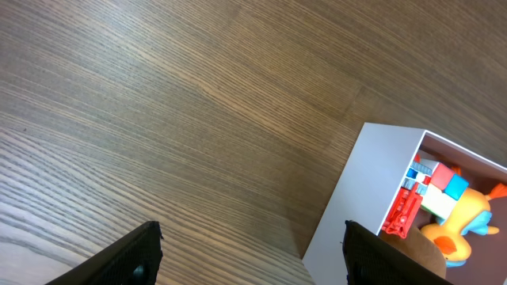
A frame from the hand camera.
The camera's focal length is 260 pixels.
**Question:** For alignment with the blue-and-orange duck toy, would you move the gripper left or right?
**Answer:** right

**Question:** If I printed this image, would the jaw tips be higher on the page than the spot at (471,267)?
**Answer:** yes

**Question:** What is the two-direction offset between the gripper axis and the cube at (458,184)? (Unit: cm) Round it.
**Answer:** 23 to the right, 9 down

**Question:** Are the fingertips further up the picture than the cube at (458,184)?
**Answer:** no

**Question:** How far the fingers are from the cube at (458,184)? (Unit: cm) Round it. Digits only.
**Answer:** 29

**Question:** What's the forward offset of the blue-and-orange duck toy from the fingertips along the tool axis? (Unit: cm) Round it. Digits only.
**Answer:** 16

